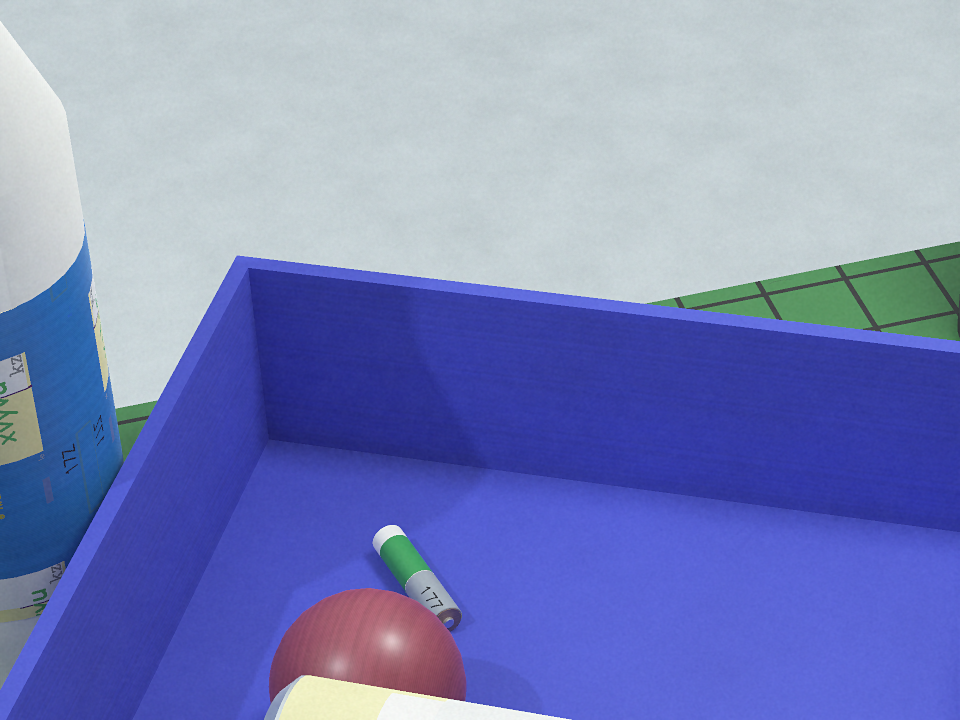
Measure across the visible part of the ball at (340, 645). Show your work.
Actual span ≈ 5.0 cm
Endpoints: (278, 646), (455, 644)
Span in the image = √((455 − 278)² + (646 − 644)²) = 177 px
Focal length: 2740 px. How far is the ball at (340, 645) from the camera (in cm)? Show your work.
Distance from the camera = focal length × actual span / span in the image = 2740 × 5.0 / 177 = 77.4 cm
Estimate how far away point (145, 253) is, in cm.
215.7
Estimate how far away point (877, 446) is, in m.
0.858
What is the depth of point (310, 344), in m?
0.892
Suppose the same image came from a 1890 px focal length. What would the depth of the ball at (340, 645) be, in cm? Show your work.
Distance from the camera = focal length × actual span / span in the image = 1890 × 5.0 / 177 = 53.4 cm
